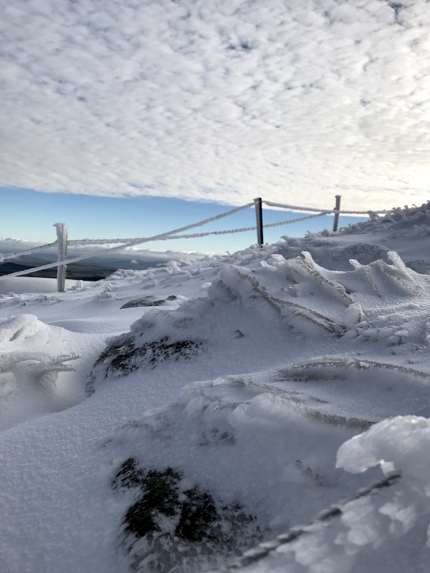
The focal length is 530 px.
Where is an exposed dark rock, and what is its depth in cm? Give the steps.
Pixel: (145, 354)
Edge pixels: (94, 364), (201, 344)
Size in the image = √((201 - 94)² + (364 - 344)²) = 109 px
True size ≈ 61.0 cm
Depth = focal length × true size / size in the image = 530 × 61.0 / 109 = 296.6 cm
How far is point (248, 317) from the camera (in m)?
2.971
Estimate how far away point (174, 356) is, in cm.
291.1
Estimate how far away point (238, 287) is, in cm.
306.4
